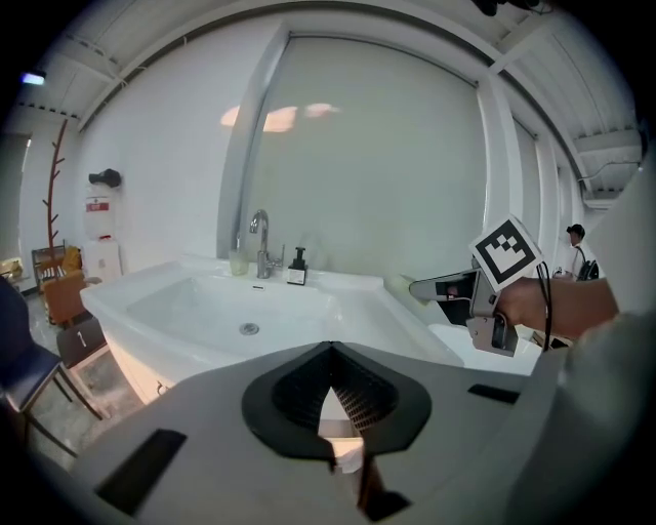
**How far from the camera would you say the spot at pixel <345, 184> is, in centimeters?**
It's roughly 72.8 centimeters from the lens.

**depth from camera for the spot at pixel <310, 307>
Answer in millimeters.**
It's roughly 554 millimeters from the lens.

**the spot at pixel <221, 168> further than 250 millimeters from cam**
yes

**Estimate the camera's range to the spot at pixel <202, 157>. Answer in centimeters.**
I'd say 53.3 centimeters.

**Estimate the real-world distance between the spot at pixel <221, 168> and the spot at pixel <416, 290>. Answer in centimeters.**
It comes to 84.0 centimeters.

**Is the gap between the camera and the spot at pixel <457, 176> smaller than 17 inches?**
no

